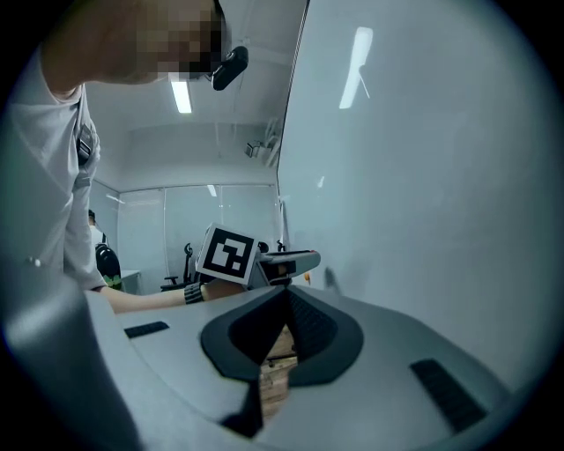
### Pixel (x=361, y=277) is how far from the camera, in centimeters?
15.8 cm

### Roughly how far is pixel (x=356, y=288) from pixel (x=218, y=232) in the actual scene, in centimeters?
20.3 cm

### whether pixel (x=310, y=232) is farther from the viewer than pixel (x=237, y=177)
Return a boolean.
False

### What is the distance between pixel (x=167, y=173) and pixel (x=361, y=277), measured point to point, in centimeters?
333.5 cm

